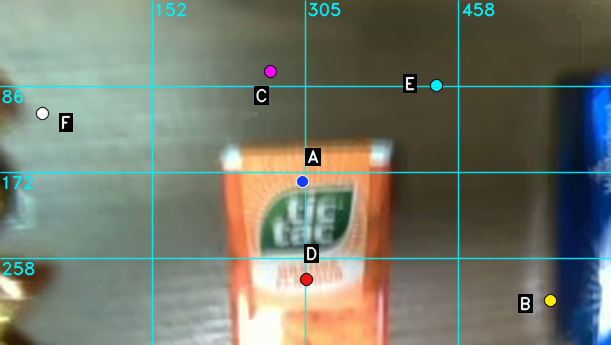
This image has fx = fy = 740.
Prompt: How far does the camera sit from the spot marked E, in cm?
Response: 18.0 centimeters

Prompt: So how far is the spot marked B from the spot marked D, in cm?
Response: 6.9 centimeters

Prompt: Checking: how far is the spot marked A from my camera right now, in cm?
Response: 16.1 centimeters

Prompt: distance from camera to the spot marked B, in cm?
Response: 18.9 centimeters

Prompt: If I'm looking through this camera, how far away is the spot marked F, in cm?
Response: 17.3 centimeters

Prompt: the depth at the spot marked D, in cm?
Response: 16.6 centimeters

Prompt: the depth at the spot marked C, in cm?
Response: 17.6 centimeters

